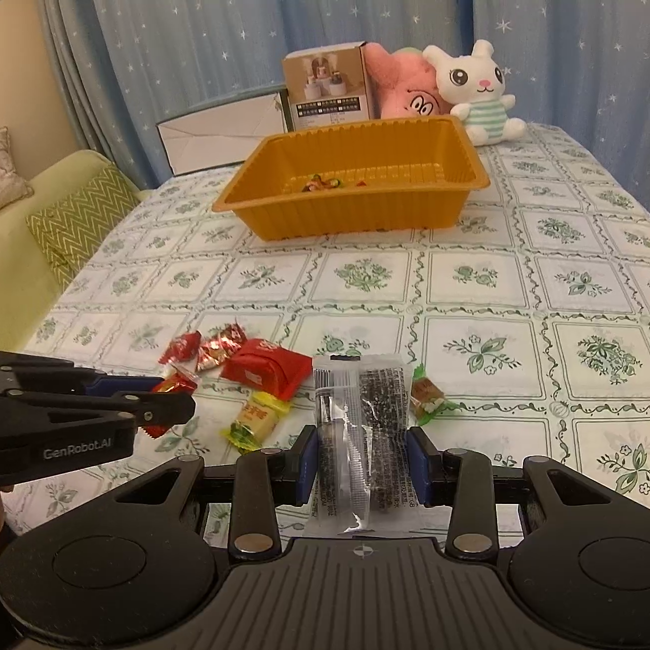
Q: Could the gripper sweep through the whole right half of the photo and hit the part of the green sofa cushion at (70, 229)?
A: no
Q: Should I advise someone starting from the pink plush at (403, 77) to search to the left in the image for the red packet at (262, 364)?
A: yes
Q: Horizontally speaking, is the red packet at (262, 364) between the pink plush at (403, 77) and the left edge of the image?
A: yes
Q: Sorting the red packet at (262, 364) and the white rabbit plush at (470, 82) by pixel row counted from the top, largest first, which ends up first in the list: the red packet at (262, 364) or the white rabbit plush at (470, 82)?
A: the red packet
